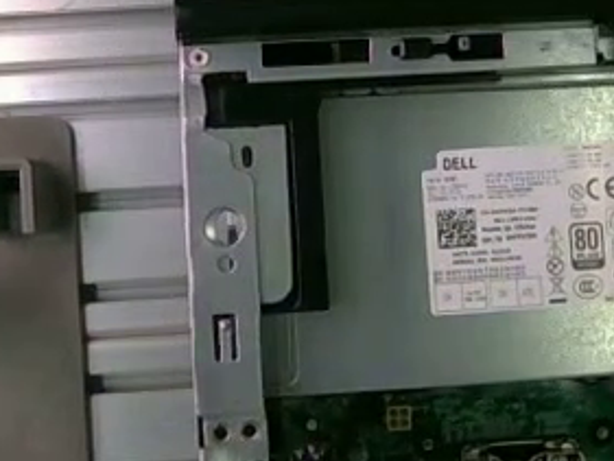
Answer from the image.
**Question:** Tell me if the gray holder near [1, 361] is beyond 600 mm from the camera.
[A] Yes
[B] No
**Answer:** B

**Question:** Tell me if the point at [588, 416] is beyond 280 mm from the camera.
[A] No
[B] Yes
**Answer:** B

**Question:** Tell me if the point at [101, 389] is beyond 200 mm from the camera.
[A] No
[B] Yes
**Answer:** B

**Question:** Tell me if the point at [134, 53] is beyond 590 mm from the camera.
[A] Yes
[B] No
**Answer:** B

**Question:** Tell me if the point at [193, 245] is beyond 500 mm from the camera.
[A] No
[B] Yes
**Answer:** A

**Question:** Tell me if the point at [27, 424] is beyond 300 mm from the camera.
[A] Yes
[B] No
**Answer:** A

